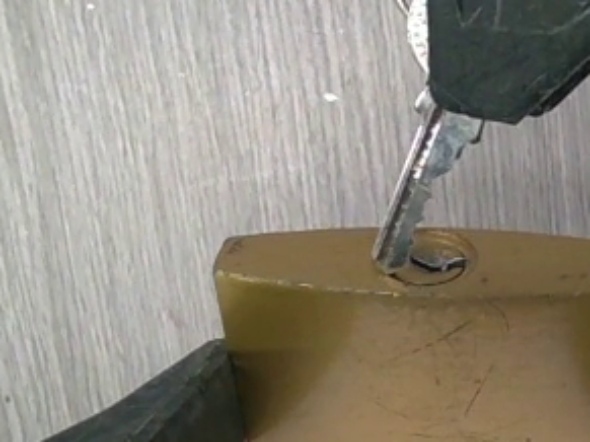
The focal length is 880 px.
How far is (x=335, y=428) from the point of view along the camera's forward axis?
0.453ft

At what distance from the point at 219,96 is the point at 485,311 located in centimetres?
18.0

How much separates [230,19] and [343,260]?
6.68 inches

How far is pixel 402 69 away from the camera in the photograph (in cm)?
27.5

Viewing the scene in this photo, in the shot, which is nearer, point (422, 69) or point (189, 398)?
point (189, 398)

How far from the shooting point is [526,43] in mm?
103

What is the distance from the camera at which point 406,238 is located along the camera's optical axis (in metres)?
0.126

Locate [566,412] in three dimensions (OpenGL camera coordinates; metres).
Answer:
(0.041, -0.029, -0.127)

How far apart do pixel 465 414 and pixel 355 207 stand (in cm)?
15.6

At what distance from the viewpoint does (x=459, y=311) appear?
0.120 metres

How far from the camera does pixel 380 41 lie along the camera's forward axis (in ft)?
0.902

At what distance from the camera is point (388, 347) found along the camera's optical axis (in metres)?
0.126

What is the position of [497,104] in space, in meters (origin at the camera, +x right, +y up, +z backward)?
(0.025, 0.015, -0.108)

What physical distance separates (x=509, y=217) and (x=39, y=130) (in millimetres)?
151

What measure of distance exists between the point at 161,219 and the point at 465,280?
184 mm

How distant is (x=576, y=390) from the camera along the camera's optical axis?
12.5 cm

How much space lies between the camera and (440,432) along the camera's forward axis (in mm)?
133

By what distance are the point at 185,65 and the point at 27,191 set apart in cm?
6.5

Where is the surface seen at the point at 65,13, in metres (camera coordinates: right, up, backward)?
(-0.068, 0.063, -0.291)
